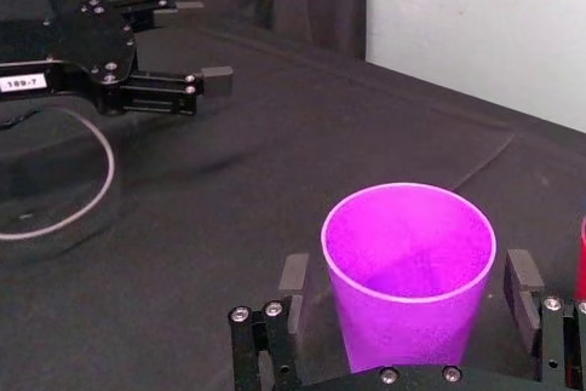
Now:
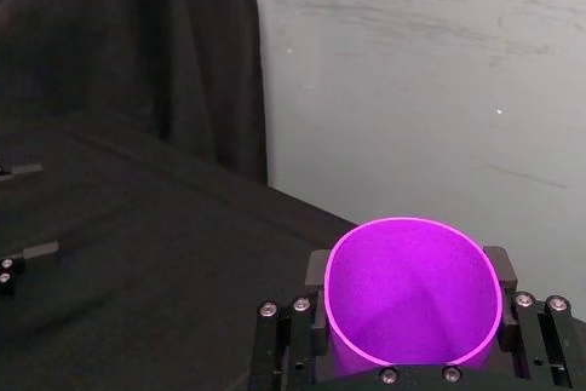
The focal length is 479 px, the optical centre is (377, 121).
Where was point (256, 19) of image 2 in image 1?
out of view
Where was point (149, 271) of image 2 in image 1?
[292, 131]
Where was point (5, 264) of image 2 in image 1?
[188, 79]
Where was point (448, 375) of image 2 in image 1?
on the gripper
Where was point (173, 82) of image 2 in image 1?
out of view
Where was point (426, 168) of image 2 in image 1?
[540, 77]
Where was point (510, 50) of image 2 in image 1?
out of view
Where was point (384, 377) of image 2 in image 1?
on the gripper
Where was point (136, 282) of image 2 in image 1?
[282, 139]
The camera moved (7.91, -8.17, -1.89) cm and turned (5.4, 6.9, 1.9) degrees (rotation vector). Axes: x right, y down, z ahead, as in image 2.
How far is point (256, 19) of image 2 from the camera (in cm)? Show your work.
Same point in image 1: out of view, so can't triangulate
Depth by eye: about 83.6 cm
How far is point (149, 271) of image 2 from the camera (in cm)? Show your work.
Same point in image 1: (292, 131)
Lens distortion: small
Corrected for the turn = (292, 131) rotated by (-5.4, -6.9, -1.9) degrees = (231, 181)
Disparity in y = 181 - 271 = -90 px
Pixels from centre = 181 - 121 = 60 px
Depth = (focal length * move down - pixels from centre * move ahead) / disparity = (479 * (-8.17) - 60 * (-1.89)) / (-90) = (-3913.43 - (-113.4)) / (-90) = -3800.03 / (-90) = 42.2 cm
